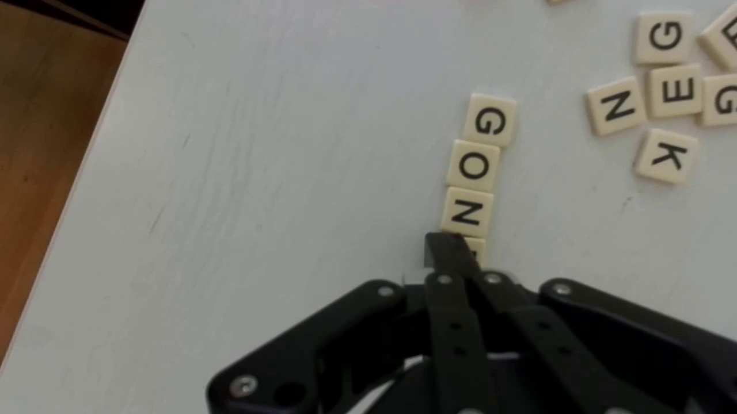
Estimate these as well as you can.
[INFO] closest between the surface at x=589, y=395 and the surface at x=160, y=313: The surface at x=589, y=395.
[INFO] dist the surface at x=589, y=395 to the surface at x=481, y=372: 2 centimetres.
[INFO] the surface at x=145, y=263 distance to camera: 18 centimetres.
